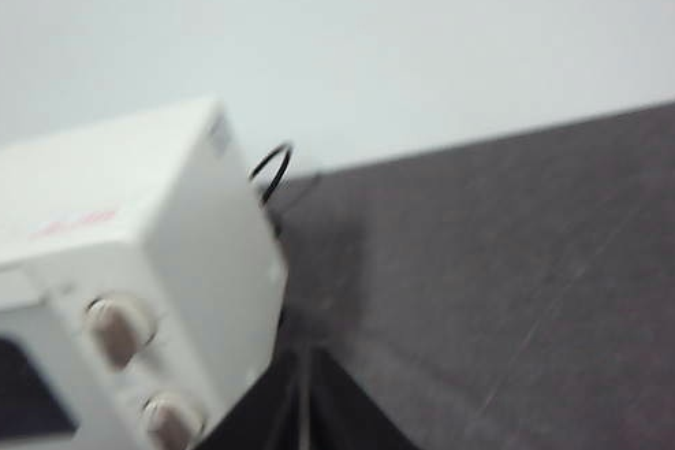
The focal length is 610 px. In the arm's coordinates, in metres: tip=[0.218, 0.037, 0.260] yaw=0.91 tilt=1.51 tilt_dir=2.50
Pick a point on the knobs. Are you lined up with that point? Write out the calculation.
Knobs: at (119, 328)
Spot straight below the gripper: below the picture
Offset right in the picture ≈ -0.122 m
Offset up in the picture ≈ 0.165 m
Picture right, in the arm's axes = (cos(yaw), sin(yaw)) = (cos(0.91), sin(0.91)) = (0.614, 0.790)
Picture up, in the arm's axes = (-sin(yaw), cos(yaw)) = (-0.790, 0.614)
Move = offset right × picture right + offset up × picture up = -0.122 × (0.614, 0.790) + 0.165 × (-0.790, 0.614) = (-0.205, 0.005) m
Target = tip + move = (0.218, 0.037) + (-0.205, 0.005) = (0.013, 0.042) m
Length of the move = √((-0.205)² + 0.005²) = 0.205 m
Lined up (within 0.02 m)? 0.205 ≥ 0.02, so no
